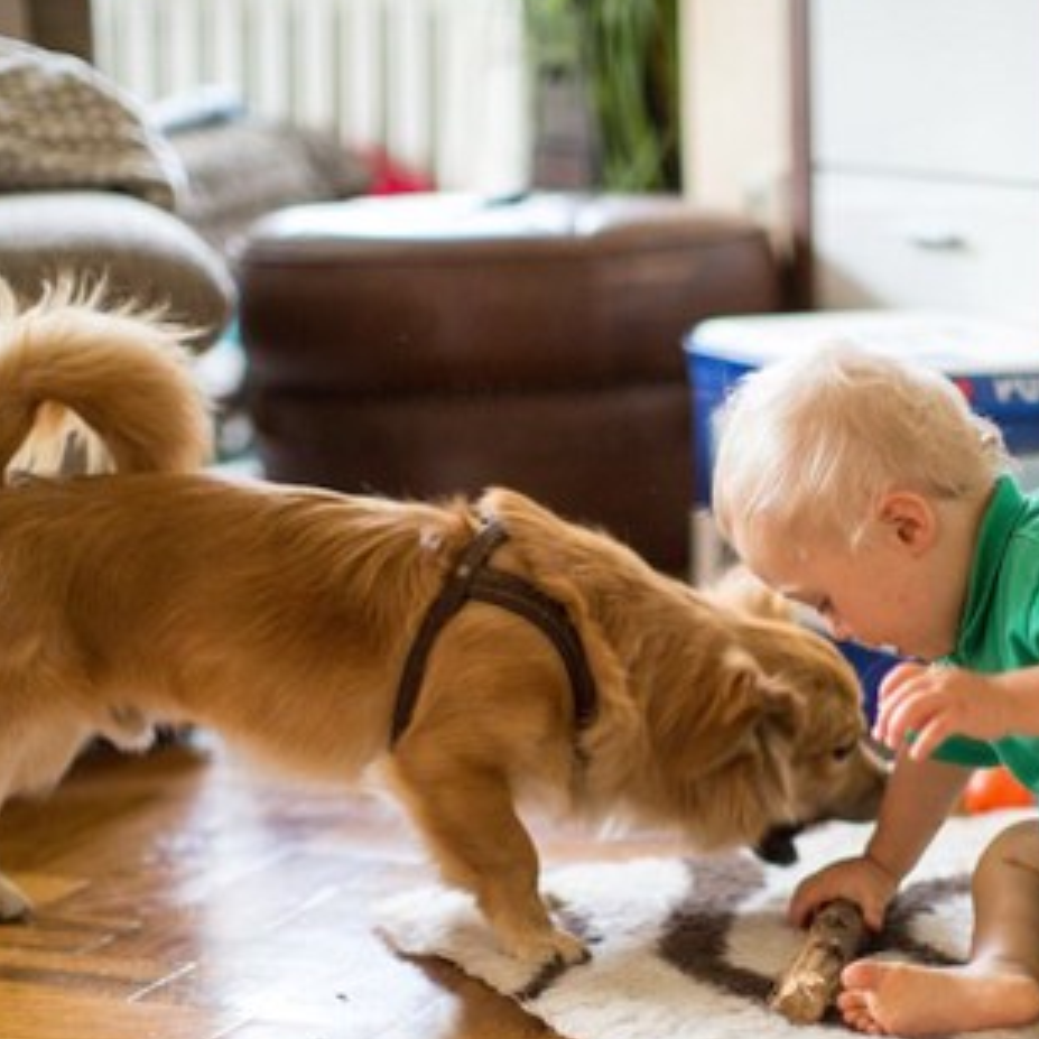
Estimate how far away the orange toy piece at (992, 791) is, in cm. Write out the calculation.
Endpoints: (959, 804), (1033, 796)
True size ≈ 7.4 cm
Apparent size = sqrt((1033 - 959)^2 + (804 - 796)^2) = 74 px
Focal length ≈ 2520 px
Distance from the camera = focal length * true size / apparent size = 2520 * 7.4 / 74 = 252.0 cm
